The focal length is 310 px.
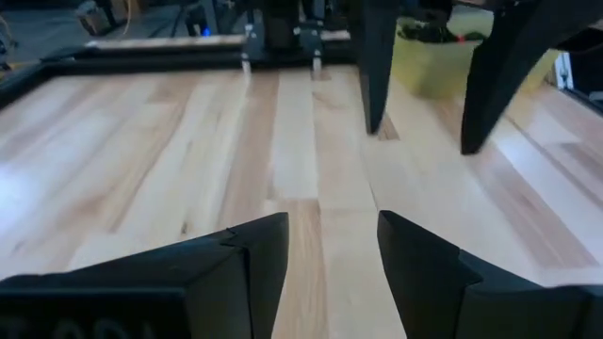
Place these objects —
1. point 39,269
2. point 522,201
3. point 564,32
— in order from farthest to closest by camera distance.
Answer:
point 522,201, point 39,269, point 564,32

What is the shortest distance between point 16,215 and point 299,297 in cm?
24.1

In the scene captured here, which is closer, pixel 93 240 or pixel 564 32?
pixel 564 32

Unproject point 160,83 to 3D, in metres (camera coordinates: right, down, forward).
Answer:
(-0.211, -0.131, 0.444)

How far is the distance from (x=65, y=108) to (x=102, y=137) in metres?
0.11

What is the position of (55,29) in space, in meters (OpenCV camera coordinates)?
(-2.904, -1.668, 3.518)

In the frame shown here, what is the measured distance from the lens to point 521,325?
0.143 feet

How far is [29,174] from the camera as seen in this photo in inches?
11.21

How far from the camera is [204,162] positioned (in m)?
0.29

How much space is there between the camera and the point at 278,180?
0.881 feet

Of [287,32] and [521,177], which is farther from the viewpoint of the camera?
[287,32]

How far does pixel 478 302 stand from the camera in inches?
2.08

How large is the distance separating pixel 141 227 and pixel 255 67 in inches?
12.32

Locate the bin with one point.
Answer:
[435,65]

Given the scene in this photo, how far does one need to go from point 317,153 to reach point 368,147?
52mm

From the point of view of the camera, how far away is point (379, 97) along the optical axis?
0.14 meters

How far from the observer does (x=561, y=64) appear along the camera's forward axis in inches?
15.58

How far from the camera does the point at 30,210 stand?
9.77 inches
